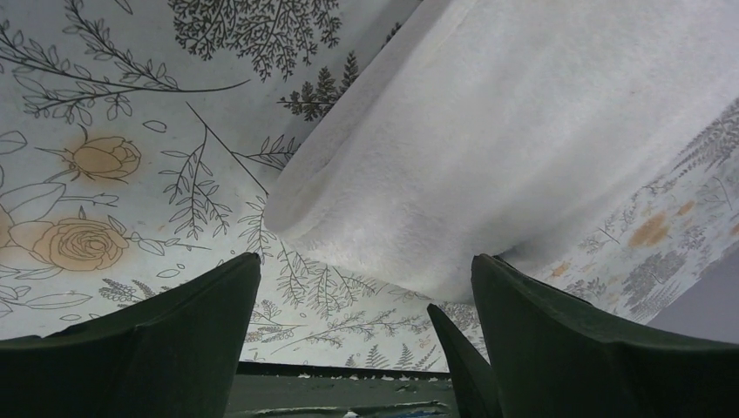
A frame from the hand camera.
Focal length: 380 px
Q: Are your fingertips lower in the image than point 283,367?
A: no
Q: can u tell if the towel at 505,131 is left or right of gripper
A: right
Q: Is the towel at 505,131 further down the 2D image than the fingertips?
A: no
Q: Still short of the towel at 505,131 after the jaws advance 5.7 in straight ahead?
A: no
